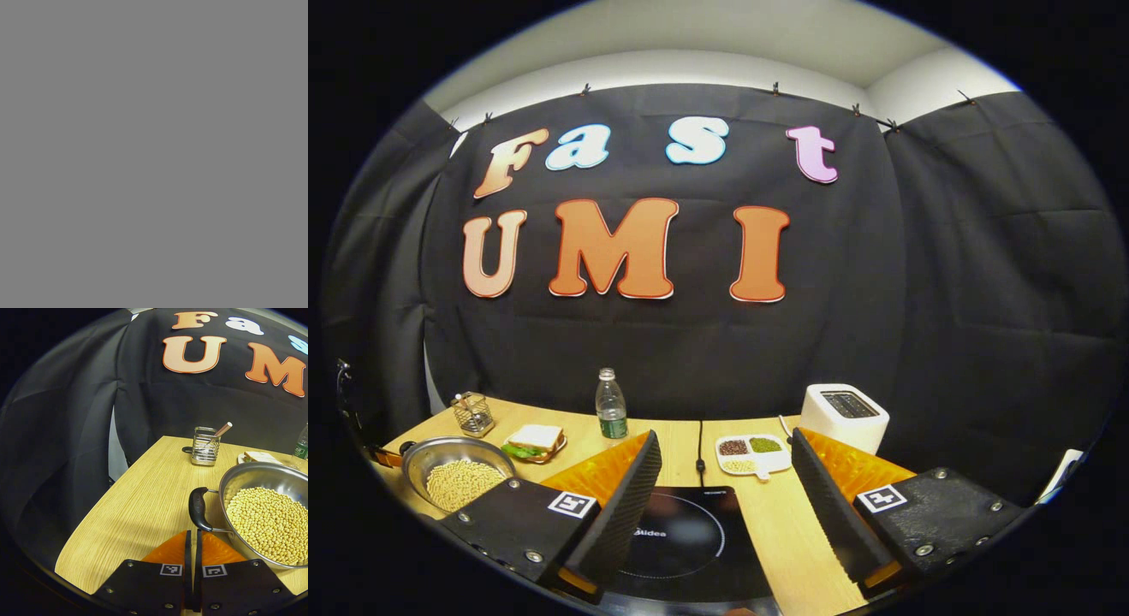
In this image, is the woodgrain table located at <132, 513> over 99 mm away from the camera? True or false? true
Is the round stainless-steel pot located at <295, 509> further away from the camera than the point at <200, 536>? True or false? true
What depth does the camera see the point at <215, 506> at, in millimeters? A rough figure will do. 214 mm
